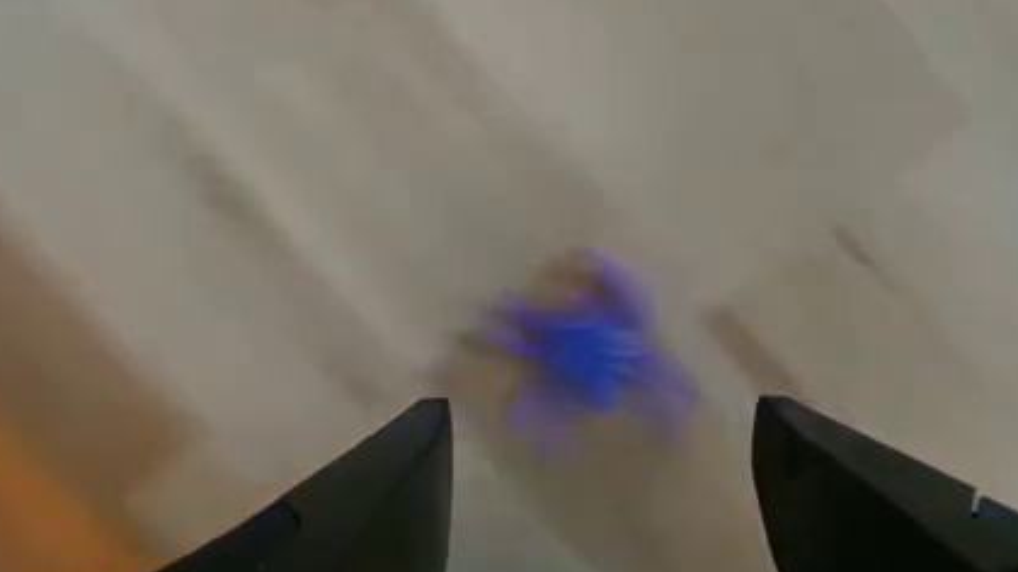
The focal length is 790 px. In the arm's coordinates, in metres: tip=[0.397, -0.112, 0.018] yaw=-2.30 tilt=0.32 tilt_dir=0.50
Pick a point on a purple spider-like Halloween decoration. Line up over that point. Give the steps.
Purple spider-like Halloween decoration: at (582, 340)
Going straight down, the gripper lands at: (645, 375)
Gap right in the picture ≈ -0.010 m
Gap up in the picture ≈ 0.006 m
Picture right, in the arm's axes = (cos(yaw), sin(yaw)) = (cos(-2.30), sin(-2.30)) = (-0.666, -0.746)
Picture up, in the arm's axes = (-sin(yaw), cos(yaw)) = (0.746, -0.666)
Move = gap right · picture right + gap up · picture up = -0.010 · (-0.666, -0.746) + 0.006 · (0.746, -0.666) = (0.011, 0.003) m
New position = tip + move = (0.397, -0.112) + (0.011, 0.003) = (0.408, -0.109) m
Length of the move = √(0.011² + 0.003²) = 0.011 m
Lined up before moving (within 0.02 m)? 0.011 < 0.02, so yes
